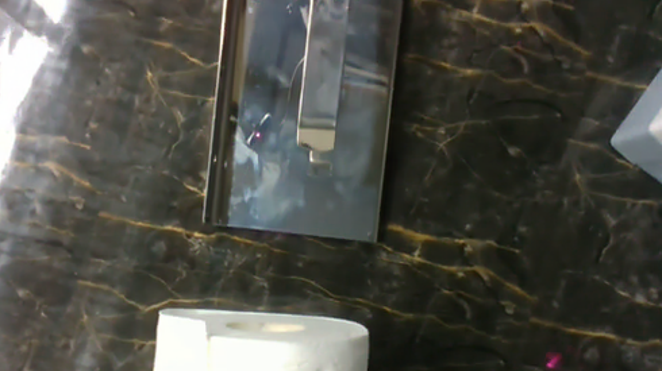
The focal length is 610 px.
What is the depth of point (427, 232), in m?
0.35
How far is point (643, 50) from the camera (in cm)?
35.7
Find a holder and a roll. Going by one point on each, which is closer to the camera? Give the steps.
Holder: at (304, 108), depth ≈ 28.2 cm
Roll: at (257, 358), depth ≈ 25.4 cm
Compare the depths: 25.4 < 28.2
Closer: roll
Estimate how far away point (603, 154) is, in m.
0.35
